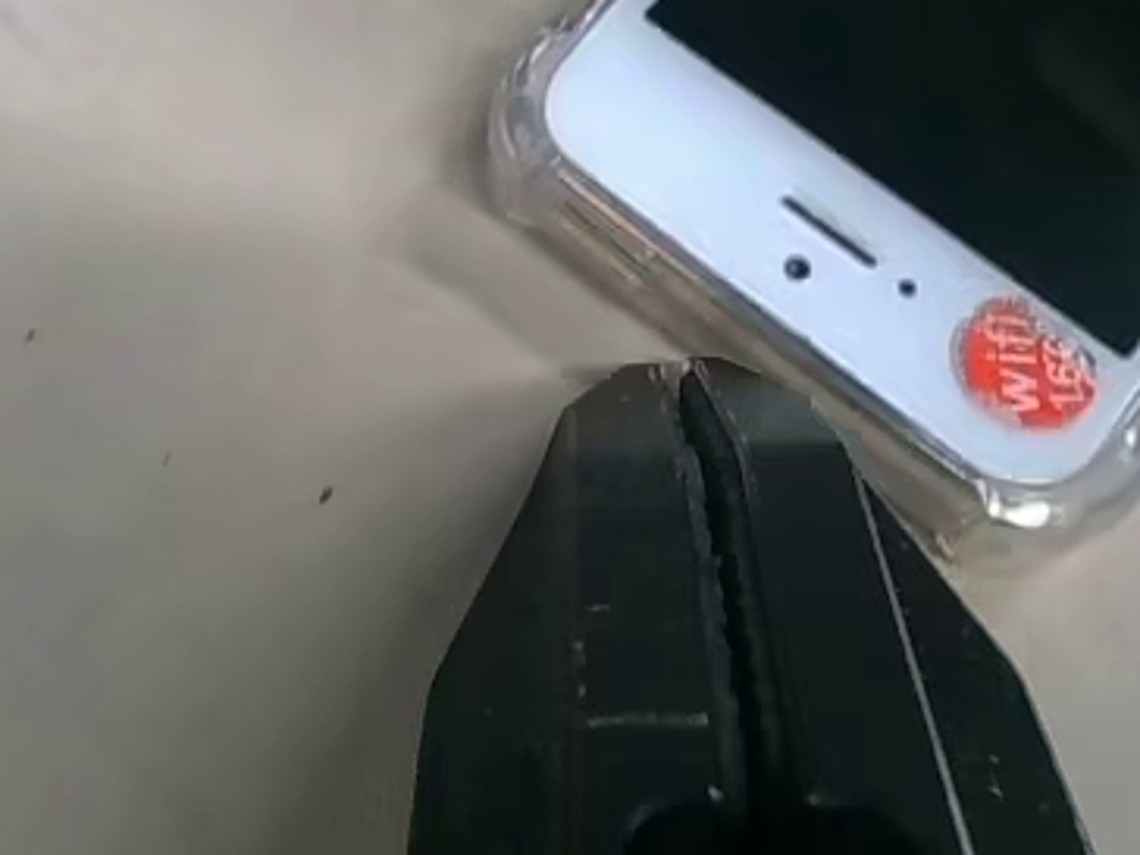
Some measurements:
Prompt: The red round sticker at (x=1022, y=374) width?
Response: about 1.1 cm

